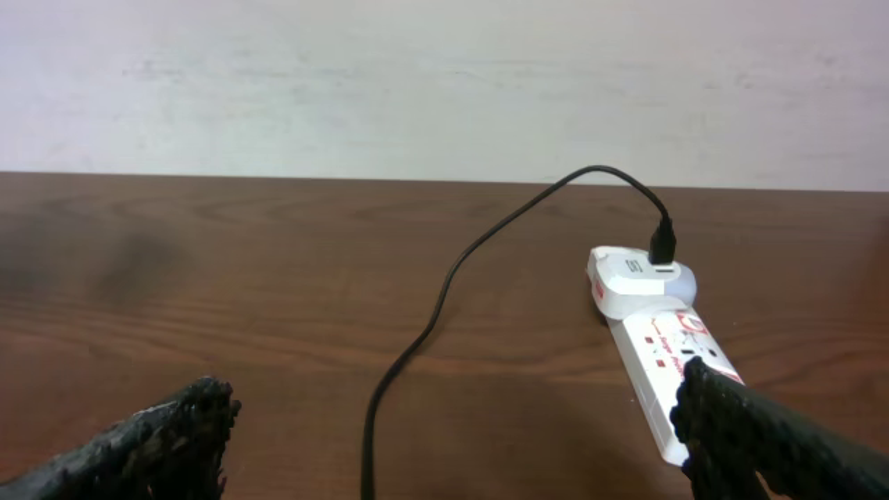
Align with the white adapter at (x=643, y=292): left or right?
right
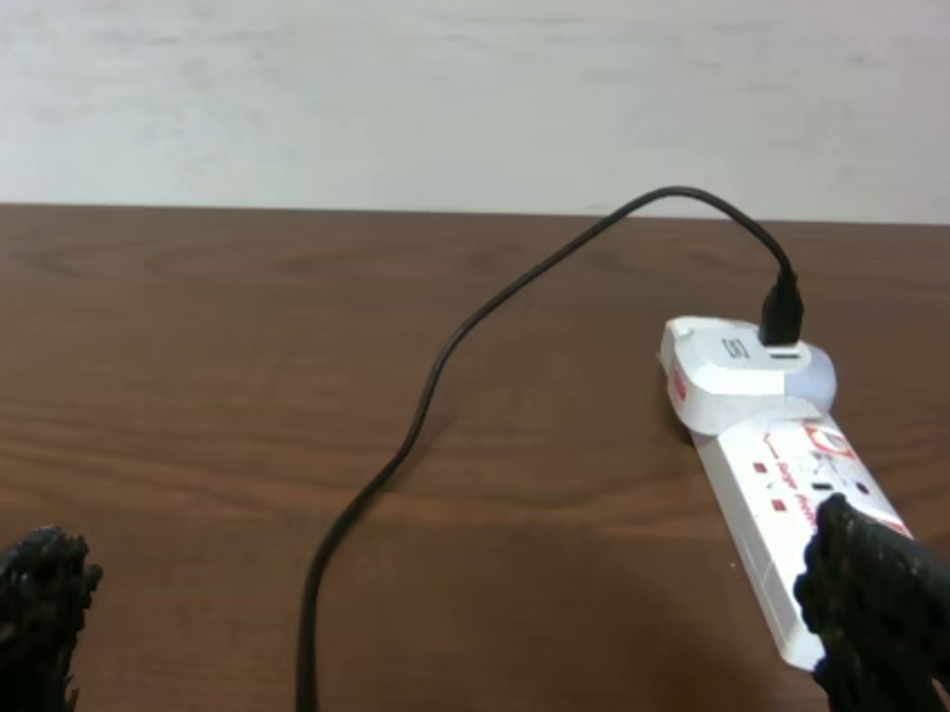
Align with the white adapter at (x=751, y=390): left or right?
right
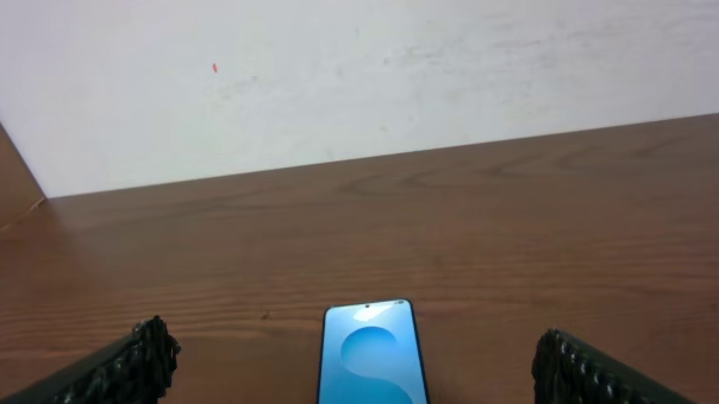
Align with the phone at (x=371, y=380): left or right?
right
